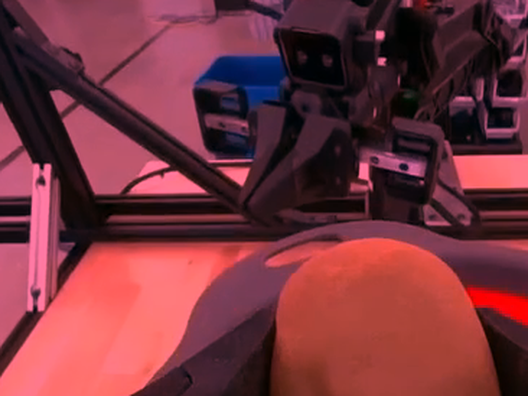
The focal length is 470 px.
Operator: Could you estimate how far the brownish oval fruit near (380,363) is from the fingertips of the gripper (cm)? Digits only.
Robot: 2.5
